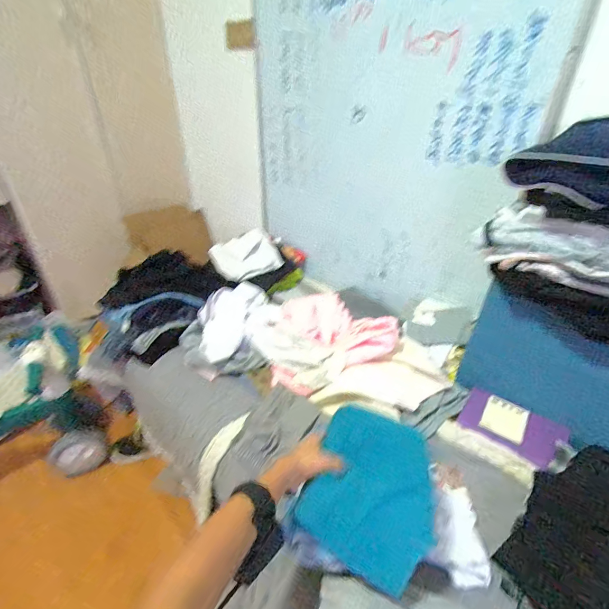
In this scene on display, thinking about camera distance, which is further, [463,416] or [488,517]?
[463,416]

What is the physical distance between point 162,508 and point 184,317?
2.024ft

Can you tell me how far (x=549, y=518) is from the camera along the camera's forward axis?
0.573 metres

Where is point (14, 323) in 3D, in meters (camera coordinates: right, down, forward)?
(-1.553, 0.103, 1.888)

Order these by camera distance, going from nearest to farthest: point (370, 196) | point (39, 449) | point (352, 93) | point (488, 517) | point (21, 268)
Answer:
point (488, 517) < point (352, 93) < point (370, 196) < point (39, 449) < point (21, 268)

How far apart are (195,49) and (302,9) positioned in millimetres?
695

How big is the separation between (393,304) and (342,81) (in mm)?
682

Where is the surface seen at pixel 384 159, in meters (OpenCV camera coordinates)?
(0.235, -0.424, 1.033)

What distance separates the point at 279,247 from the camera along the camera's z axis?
1320 millimetres

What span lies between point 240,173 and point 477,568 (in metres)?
1.874

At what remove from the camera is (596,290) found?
600mm

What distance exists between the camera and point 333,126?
3.605 ft

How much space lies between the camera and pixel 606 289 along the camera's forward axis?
0.590 metres

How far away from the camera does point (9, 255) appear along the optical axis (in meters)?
1.707

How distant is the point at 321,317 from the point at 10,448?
131.8 cm

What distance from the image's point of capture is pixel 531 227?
0.638 metres

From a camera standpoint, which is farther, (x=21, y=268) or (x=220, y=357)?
(x=21, y=268)

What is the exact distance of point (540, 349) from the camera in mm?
753

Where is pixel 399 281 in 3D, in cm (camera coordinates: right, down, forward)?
(30.5, -7.3, 112.6)

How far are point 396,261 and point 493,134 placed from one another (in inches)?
16.96

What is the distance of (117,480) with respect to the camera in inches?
43.79

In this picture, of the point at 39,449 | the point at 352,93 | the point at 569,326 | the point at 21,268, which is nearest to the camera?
the point at 569,326

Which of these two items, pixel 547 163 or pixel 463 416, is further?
pixel 463 416
